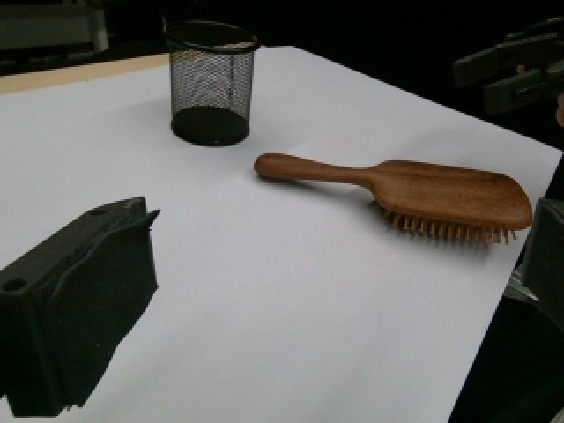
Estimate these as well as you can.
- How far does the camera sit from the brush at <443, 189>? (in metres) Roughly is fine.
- Approx. 0.31 metres.
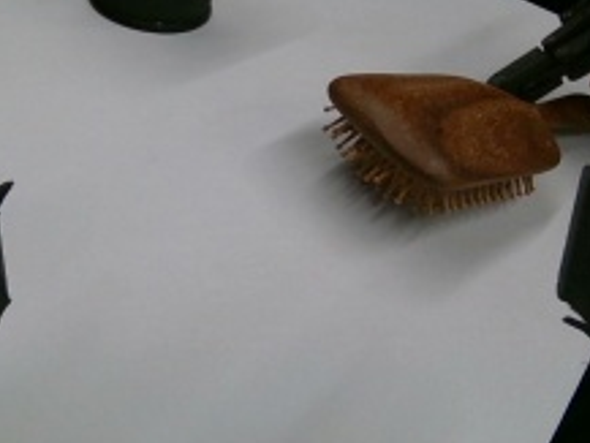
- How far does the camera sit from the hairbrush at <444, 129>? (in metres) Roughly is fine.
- Approx. 0.28 metres.
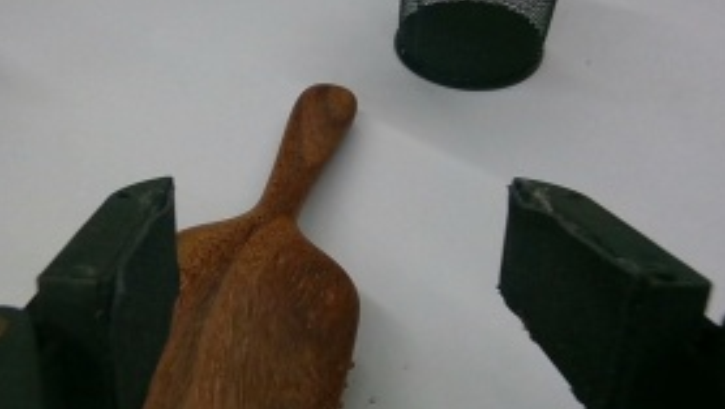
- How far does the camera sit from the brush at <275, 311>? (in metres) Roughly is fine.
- Approx. 0.17 metres.
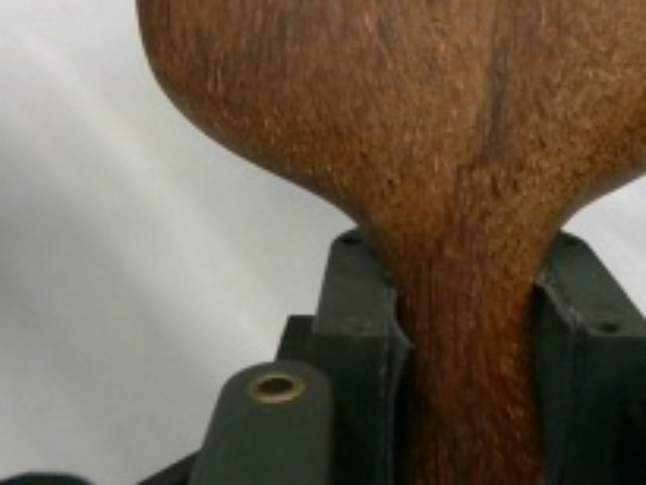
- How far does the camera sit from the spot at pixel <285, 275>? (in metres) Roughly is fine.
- Approx. 0.20 metres.
